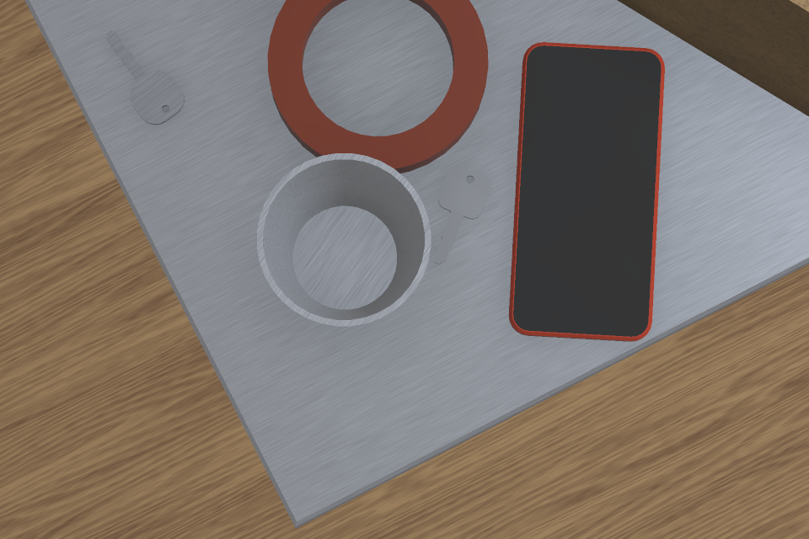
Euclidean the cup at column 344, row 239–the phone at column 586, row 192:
0.4 feet.
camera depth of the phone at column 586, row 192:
6.0 feet.
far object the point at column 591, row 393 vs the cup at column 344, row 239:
The point at column 591, row 393.
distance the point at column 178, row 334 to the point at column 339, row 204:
2.5 feet.
